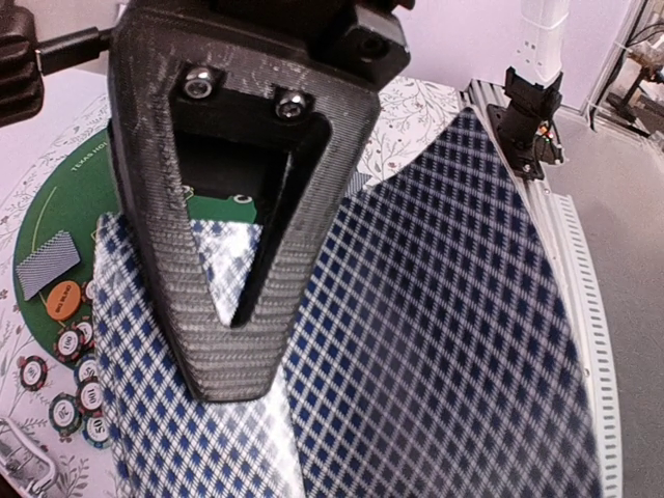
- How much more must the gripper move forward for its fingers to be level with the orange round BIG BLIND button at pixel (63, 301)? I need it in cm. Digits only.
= 19.0
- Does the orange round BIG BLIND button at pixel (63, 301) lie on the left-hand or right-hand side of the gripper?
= left
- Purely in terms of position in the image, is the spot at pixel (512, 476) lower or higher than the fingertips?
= lower
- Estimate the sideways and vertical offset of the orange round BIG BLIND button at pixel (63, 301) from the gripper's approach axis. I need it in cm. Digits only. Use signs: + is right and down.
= -29.3, 10.2
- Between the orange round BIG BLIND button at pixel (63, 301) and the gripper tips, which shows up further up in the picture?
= the orange round BIG BLIND button at pixel (63, 301)
